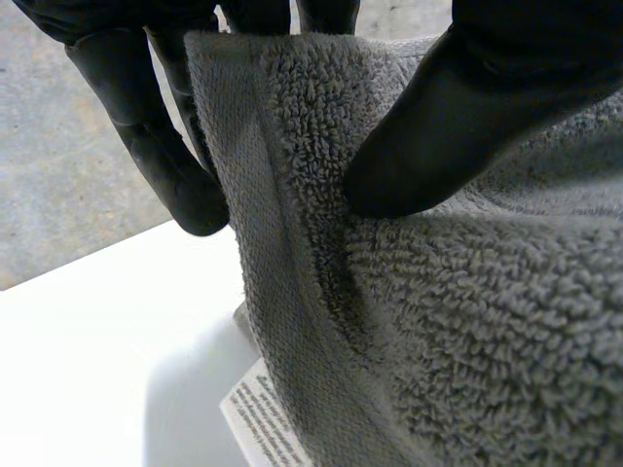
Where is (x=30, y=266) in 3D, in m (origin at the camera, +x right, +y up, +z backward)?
(-0.340, -0.035, -0.456)

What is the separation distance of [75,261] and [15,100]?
192 mm

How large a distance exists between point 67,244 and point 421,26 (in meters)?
0.593

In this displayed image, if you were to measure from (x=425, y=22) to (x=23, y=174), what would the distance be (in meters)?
0.595

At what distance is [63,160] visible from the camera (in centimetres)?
44.7

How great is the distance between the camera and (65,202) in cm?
45.7

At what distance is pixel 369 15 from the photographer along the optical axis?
21.86 inches

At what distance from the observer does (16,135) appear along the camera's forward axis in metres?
0.424

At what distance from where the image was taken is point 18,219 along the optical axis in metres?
0.442

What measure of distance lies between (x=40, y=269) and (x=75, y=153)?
148mm

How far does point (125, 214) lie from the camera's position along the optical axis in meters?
0.486

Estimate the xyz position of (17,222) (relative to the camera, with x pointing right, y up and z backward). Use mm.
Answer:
(-345, 17, -442)

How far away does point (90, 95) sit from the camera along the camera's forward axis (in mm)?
444

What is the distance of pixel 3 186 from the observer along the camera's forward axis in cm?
43.0

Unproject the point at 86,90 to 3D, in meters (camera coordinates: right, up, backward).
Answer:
(-0.263, 0.170, -0.441)

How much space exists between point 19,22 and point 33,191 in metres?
0.180

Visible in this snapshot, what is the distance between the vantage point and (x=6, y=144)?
423 mm
